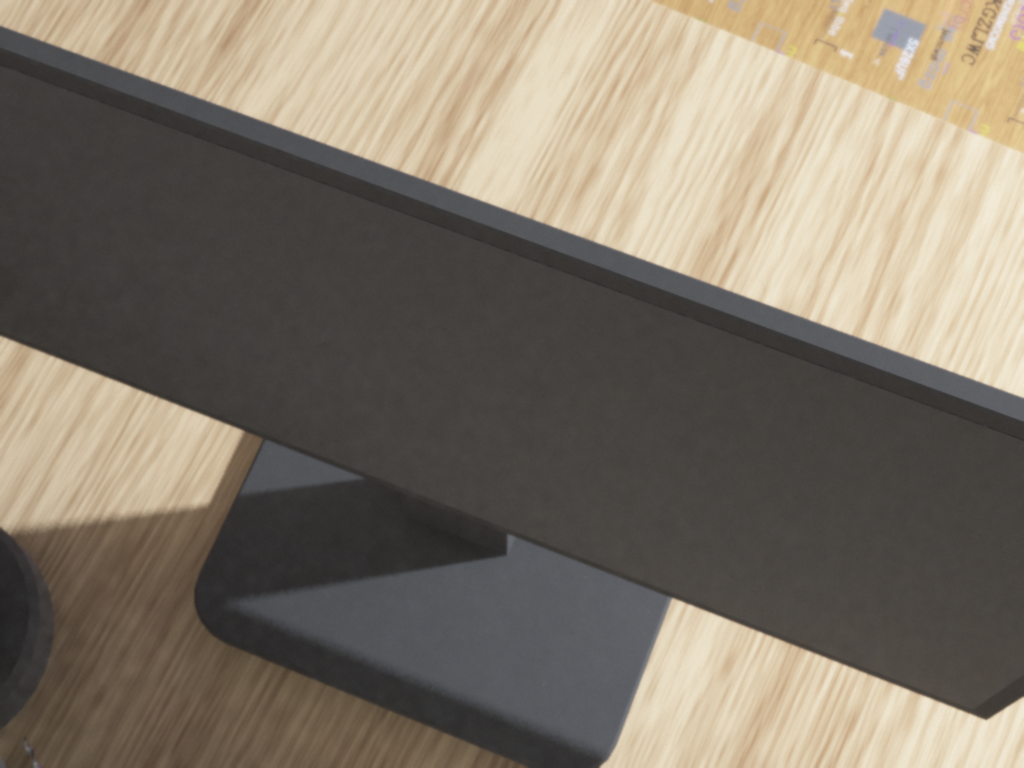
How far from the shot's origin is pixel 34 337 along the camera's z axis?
0.784 m

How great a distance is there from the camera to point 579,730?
2.698ft

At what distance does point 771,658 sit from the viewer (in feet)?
2.770

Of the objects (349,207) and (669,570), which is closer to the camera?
(349,207)

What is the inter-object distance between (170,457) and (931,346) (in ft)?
1.300

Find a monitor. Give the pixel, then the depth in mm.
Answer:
(498,426), 637 mm

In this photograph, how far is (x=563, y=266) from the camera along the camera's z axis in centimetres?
48.4

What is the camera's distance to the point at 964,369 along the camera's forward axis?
2.940 ft

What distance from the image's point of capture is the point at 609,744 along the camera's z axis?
82.0 centimetres

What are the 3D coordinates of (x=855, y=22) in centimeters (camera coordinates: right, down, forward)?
(34.2, -36.0, 172.5)

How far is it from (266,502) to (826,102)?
0.374 m

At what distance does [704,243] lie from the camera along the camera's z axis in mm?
921

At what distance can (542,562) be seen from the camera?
0.851 meters

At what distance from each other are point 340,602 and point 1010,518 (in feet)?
1.320

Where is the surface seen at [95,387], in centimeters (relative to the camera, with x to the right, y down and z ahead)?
(-21.5, 0.2, 89.3)

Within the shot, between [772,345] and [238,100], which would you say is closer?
[772,345]

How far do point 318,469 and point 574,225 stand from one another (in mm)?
191

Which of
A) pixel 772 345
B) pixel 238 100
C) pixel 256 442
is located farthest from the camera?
pixel 238 100
